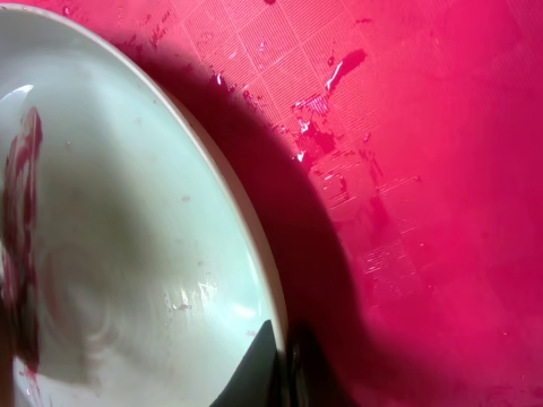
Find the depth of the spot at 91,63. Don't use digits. Eleven centimetres.
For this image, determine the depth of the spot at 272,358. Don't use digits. Seven centimetres.
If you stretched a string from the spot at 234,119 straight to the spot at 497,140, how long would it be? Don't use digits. Six centimetres.
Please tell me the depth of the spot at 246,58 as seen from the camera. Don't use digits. Nine centimetres.
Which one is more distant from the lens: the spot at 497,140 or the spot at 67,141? The spot at 67,141.
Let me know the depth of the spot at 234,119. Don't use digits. Ten centimetres.
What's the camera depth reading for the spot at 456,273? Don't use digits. Eight centimetres.
